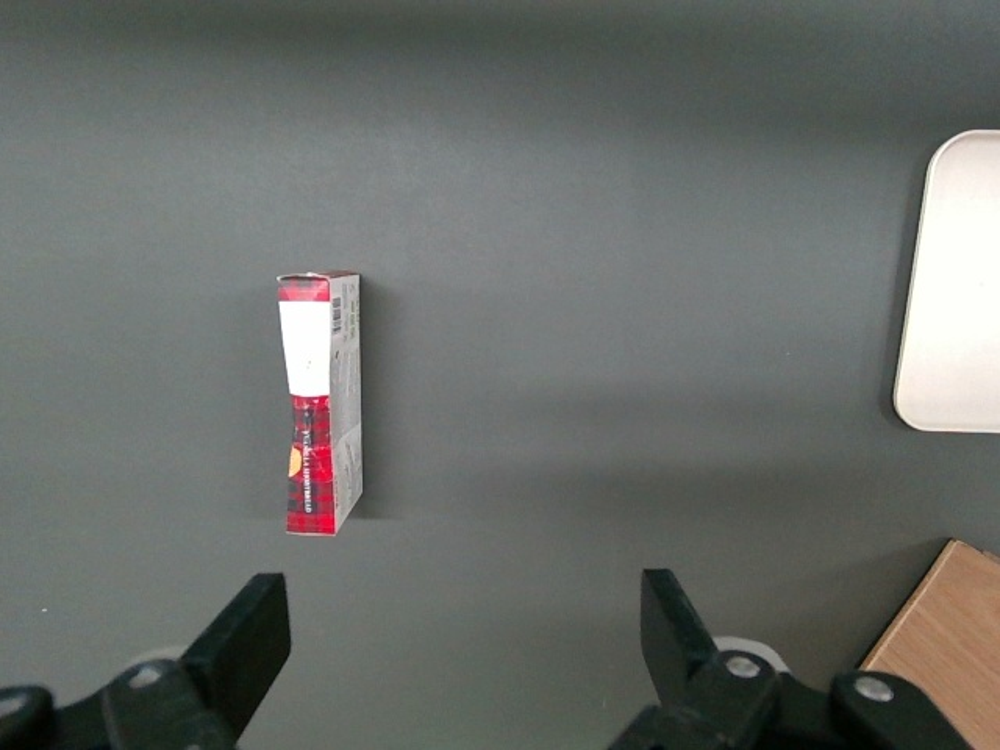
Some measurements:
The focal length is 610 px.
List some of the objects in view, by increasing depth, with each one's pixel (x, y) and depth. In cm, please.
red and white box: [319, 311], 42.8 cm
brown wooden block: [946, 638], 53.4 cm
white tray: [949, 371], 54.0 cm

